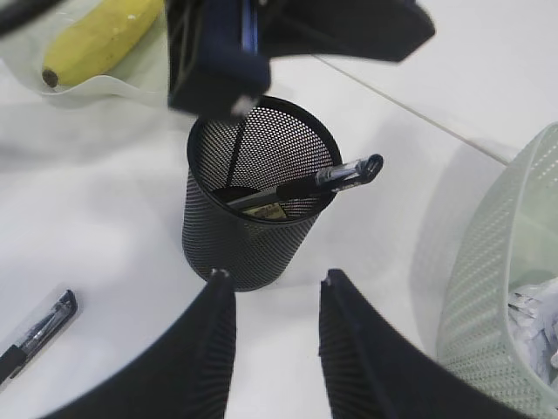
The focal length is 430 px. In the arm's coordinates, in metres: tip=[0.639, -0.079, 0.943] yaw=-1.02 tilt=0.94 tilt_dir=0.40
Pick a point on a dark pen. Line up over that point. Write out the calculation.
Dark pen: at (305, 184)
Going straight down, the gripper lands at: (222, 361)
Gap right in the picture ≈ 0.032 m
Gap up in the picture ≈ 0.075 m
Picture right, in the arm's axes = (cos(yaw), sin(yaw)) = (cos(-1.02), sin(-1.02)) = (0.523, -0.852)
Picture up, in the arm's axes = (-sin(yaw), cos(yaw)) = (0.852, 0.523)
Move = gap right * picture right + gap up * picture up = 0.032 * (0.523, -0.852) + 0.075 * (0.852, 0.523) = (0.081, 0.012) m
Target = tip + move = (0.639, -0.079) + (0.081, 0.012) = (0.720, -0.067) m
Distance to move = sqrt(0.081^2 + 0.012^2) = 0.082 m
Already lined up (within 0.02 m)? 0.082 >= 0.02, so no
